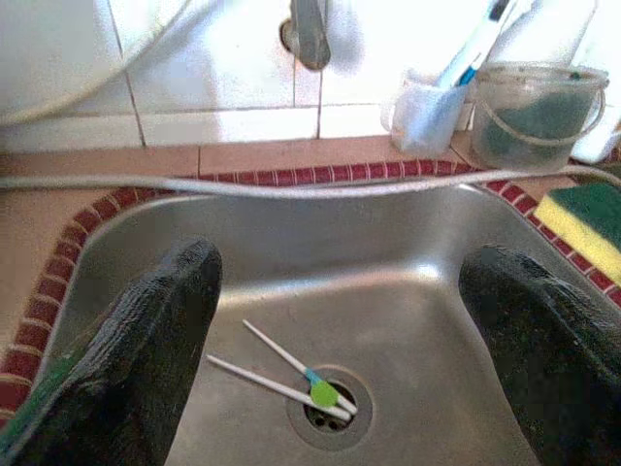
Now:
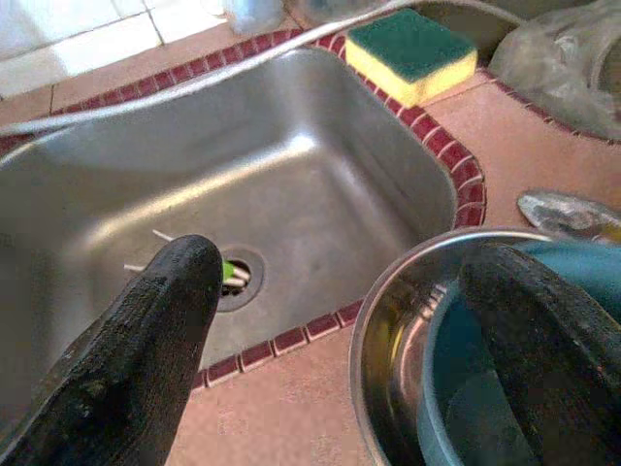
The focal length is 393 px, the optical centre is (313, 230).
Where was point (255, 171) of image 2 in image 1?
[365, 285]
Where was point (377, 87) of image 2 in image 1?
[574, 252]
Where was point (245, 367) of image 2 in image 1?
out of view
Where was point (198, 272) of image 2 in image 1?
on the gripper
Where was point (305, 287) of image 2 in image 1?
[421, 444]
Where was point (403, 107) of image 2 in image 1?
[614, 284]
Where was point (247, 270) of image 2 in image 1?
[353, 403]
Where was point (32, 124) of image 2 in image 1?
[179, 182]
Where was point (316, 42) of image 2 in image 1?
[484, 183]
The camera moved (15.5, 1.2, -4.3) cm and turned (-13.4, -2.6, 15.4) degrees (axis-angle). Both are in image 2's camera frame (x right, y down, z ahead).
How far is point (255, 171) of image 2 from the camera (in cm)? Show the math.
Same point in image 1: (365, 285)
Lens distortion: small
With the camera's turn undone = (365, 285) rotated by (13.4, 2.6, -15.4) degrees = (384, 175)
Disparity in x = 384 - 255 = 129 px
Pixels from centre = 384 - 313 = 71 px
Depth = (focal length * move right - pixels from centre * move ahead) / disparity = (393 * 15.5 - 71 * (-4.3)) / 129 = (6091.5 - (-305.3)) / 129 = 6396.8 / 129 = 49.6 cm
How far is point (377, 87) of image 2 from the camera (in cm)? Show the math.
Same point in image 1: (574, 252)
Lens distortion: small
With the camera's turn undone = (574, 252) rotated by (13.4, 2.6, -15.4) degrees = (594, 81)
Disparity in x = 594 - 377 = 217 px
Pixels from centre = 594 - 313 = 281 px
Depth = (focal length * move right - pixels from centre * move ahead) / disparity = (393 * 15.5 - 281 * (-4.3)) / 217 = (6091.5 - (-1208.3)) / 217 = 7299.8 / 217 = 33.6 cm
